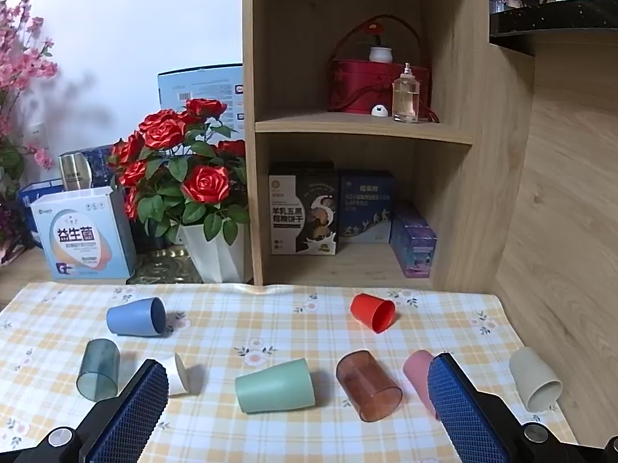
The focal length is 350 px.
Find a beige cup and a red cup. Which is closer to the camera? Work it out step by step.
Beige cup: pixel (537, 384), depth ≈ 43.2 cm
Red cup: pixel (374, 312), depth ≈ 61.9 cm
Compare the depths: 43.2 < 61.9
Answer: beige cup
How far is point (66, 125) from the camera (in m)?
0.909
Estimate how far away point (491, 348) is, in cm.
59.2
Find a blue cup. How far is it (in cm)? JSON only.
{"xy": [141, 317], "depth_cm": 59.2}
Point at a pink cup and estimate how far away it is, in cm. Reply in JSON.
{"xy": [418, 363], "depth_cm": 50.3}
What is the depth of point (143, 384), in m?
0.097
